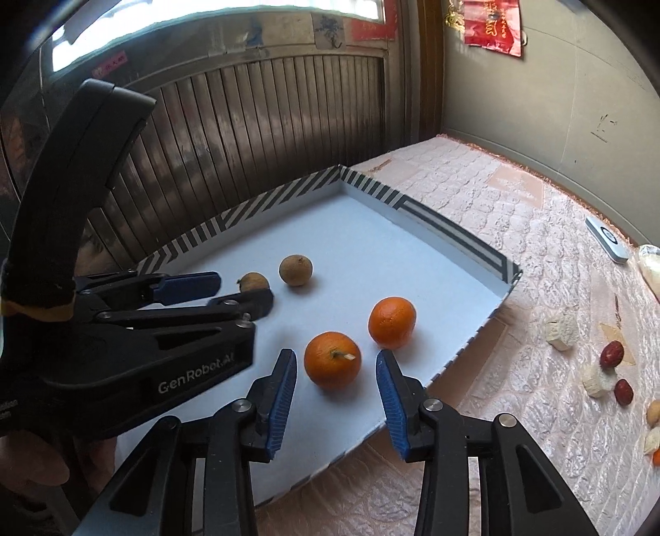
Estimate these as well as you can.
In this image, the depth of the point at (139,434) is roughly 0.122 m.
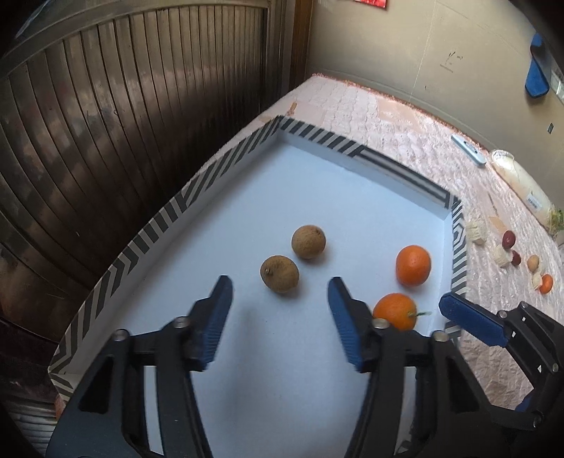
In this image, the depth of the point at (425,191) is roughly 0.188 m.
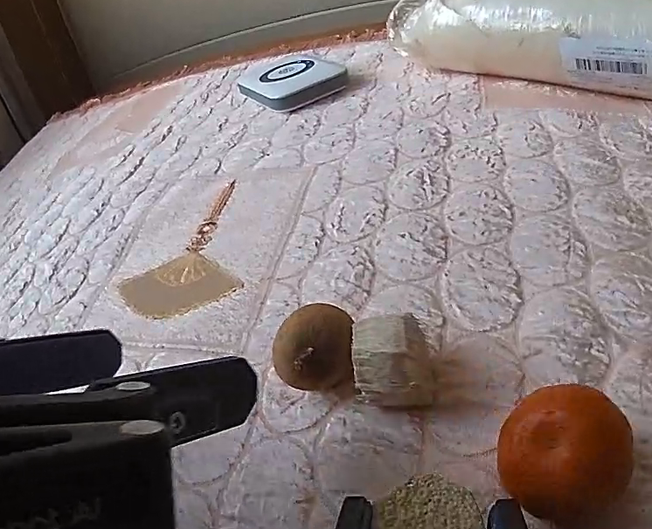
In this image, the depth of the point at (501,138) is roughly 0.267 m.
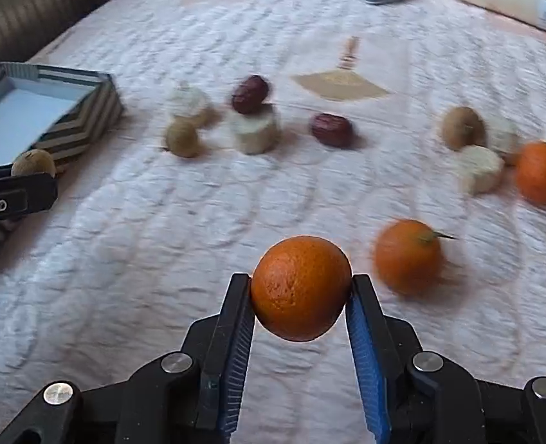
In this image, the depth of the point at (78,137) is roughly 0.255 m.
